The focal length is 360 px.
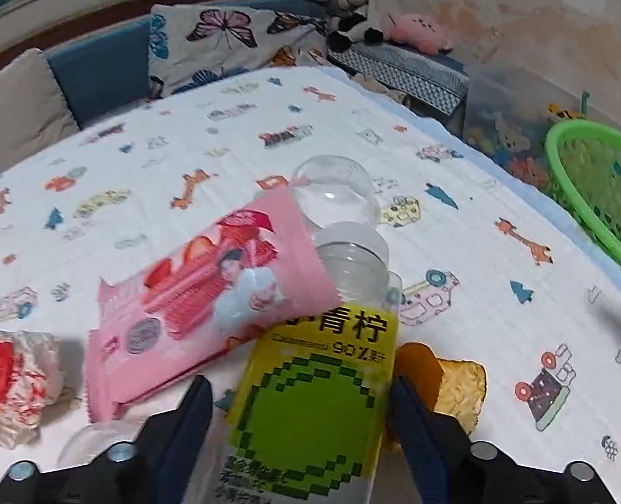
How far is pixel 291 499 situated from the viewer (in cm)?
8.6

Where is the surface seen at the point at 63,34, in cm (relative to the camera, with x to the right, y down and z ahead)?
(-85.1, -80.7, 88.0)

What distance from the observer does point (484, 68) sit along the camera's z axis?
80.3cm

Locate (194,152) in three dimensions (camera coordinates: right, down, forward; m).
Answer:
(-0.102, -0.091, 0.304)

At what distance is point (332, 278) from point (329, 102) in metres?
0.30

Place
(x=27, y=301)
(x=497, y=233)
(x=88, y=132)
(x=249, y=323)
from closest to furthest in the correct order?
(x=249, y=323) < (x=27, y=301) < (x=497, y=233) < (x=88, y=132)

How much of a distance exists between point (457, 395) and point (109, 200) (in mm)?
274

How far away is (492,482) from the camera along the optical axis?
6.0 cm

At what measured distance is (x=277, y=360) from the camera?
118 mm

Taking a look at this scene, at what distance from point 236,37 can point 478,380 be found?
1105 mm

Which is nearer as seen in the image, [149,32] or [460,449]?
[460,449]

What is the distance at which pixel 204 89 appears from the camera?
424 mm

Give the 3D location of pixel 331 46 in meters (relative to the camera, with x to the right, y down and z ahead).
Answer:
(0.079, -0.736, 1.135)

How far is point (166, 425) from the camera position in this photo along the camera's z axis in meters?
0.08

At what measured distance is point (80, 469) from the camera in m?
0.06

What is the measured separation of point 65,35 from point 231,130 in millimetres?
1168

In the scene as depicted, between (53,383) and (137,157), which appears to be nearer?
(53,383)

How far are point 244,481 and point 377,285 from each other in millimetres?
92

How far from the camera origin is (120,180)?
27.7cm

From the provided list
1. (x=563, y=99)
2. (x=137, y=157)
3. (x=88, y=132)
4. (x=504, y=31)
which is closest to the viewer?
(x=137, y=157)

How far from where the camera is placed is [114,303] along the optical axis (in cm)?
15.5

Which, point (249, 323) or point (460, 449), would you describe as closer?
point (460, 449)

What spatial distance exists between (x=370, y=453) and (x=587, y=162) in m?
0.47
